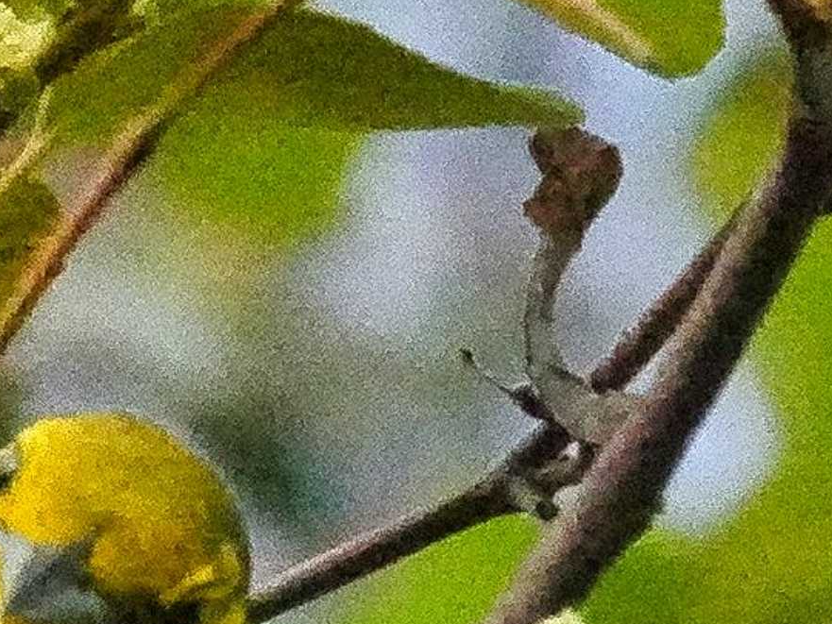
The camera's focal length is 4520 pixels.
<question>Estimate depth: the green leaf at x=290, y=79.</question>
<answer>15.5 in, roughly.</answer>
